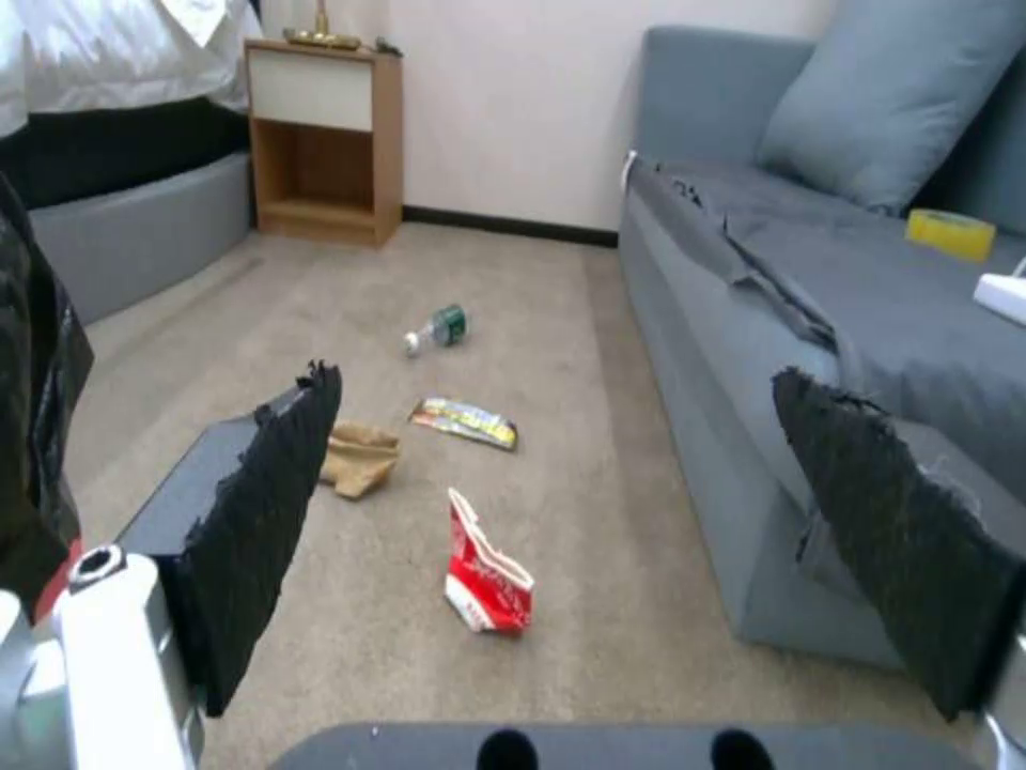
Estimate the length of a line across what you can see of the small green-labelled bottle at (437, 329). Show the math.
Real size: about 15.0 cm
Endpoints: (403, 341), (464, 321)
Size in pixels = sqrt((464 - 403)^2 + (341 - 321)^2) = 64 px
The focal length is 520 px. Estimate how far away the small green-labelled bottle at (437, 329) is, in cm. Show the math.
Depth = focal length * real size / size in pixels = 520 * 15.0 / 64 = 121.9 cm
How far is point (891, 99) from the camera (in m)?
1.114
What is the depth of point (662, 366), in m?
1.044
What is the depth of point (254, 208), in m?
1.720
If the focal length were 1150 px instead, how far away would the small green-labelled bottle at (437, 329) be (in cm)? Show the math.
Depth = focal length * real size / size in pixels = 1150 * 15.0 / 64 = 269.5 cm
